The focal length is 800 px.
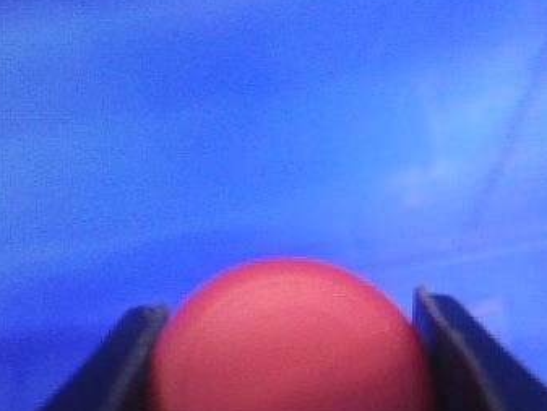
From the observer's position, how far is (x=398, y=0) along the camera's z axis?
4.19 inches

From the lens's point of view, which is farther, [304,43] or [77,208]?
[77,208]

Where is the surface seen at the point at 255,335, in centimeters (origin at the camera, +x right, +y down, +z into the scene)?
(-0.2, 1.7, 10.8)

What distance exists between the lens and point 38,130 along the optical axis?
11.5 centimetres

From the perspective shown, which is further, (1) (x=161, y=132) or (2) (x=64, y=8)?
(1) (x=161, y=132)

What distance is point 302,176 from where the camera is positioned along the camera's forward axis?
0.148m

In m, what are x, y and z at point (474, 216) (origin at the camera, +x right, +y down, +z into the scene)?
(0.046, 0.002, 0.182)

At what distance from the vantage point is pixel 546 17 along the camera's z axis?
0.385ft

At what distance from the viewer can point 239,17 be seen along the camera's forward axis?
0.324 ft

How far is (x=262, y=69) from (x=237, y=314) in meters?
0.034

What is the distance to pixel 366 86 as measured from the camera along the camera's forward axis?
0.123 metres

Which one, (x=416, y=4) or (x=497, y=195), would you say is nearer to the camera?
(x=416, y=4)

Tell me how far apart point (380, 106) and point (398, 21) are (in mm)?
20

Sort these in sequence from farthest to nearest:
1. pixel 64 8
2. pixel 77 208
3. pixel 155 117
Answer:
pixel 77 208, pixel 155 117, pixel 64 8

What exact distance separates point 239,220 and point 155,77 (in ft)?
0.189

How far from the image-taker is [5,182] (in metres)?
0.127

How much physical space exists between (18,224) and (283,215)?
51 mm

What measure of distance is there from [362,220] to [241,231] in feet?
0.089

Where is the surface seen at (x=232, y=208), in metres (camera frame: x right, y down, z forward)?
(-0.008, 0.001, 0.154)

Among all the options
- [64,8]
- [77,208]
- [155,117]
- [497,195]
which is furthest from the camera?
[497,195]

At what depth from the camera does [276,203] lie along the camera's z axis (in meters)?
0.157

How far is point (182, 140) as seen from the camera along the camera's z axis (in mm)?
126
